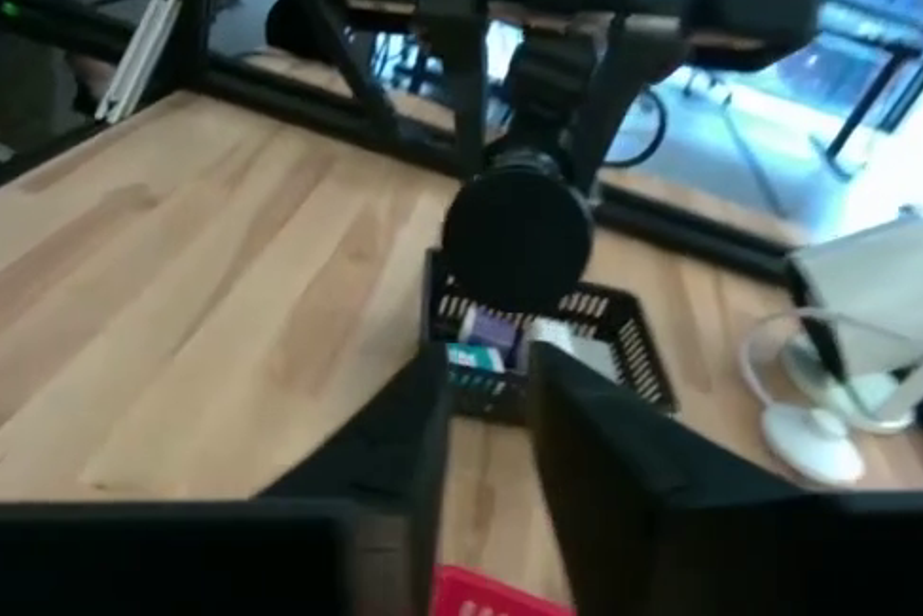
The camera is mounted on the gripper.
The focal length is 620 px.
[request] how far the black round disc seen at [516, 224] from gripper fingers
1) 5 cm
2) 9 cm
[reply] 2
